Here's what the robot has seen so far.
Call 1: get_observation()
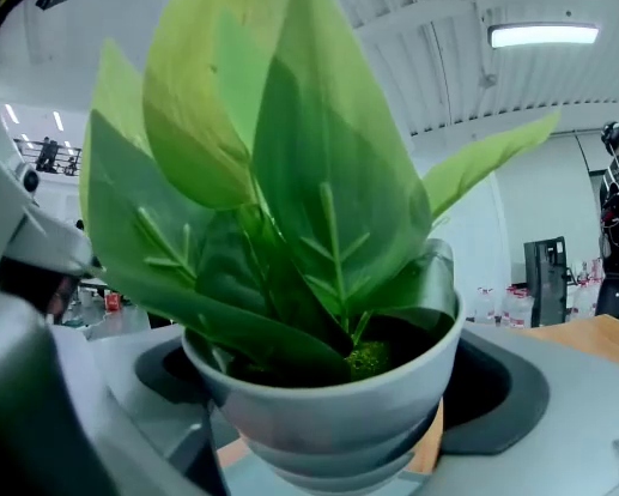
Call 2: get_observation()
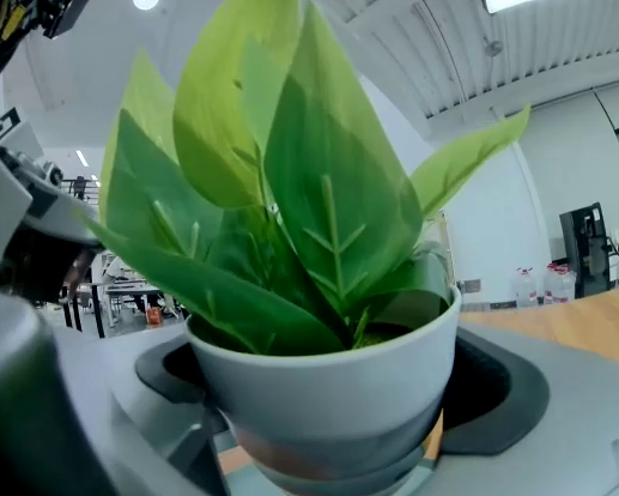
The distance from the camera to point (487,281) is 5.6 ft.
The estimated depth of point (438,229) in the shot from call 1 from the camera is 7.2 ft.
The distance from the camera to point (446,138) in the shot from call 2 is 6.3 ft.
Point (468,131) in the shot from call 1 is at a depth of 5.7 ft.
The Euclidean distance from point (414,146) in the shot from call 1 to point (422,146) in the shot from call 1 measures 0.4 ft.
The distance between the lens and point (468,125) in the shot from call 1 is 5.7 ft.
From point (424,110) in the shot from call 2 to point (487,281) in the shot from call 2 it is 8.5 ft.
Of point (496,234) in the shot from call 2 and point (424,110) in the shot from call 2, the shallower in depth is point (496,234) in the shot from call 2.
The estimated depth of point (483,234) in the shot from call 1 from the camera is 5.8 ft.
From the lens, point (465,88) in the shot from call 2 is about 4.3 ft away.
